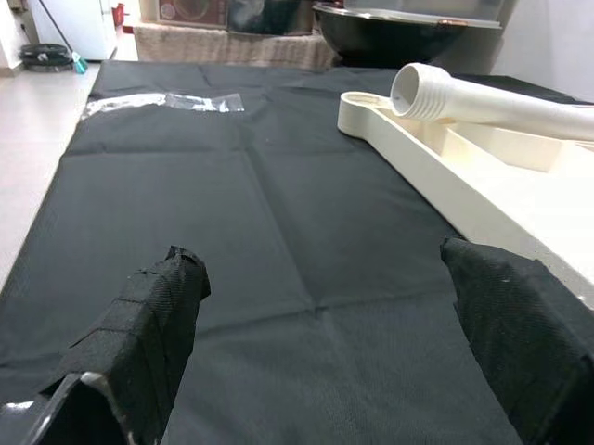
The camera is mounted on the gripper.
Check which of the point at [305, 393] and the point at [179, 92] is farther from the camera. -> the point at [179, 92]
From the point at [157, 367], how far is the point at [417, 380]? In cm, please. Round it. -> 12 cm
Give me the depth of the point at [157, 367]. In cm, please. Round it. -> 7 cm
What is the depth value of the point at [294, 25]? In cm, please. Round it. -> 102 cm
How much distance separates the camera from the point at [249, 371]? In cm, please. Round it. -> 15 cm
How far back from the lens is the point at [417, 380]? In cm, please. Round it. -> 16 cm
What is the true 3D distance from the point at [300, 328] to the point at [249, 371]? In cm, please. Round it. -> 3 cm
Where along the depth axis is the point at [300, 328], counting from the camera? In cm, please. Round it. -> 17 cm
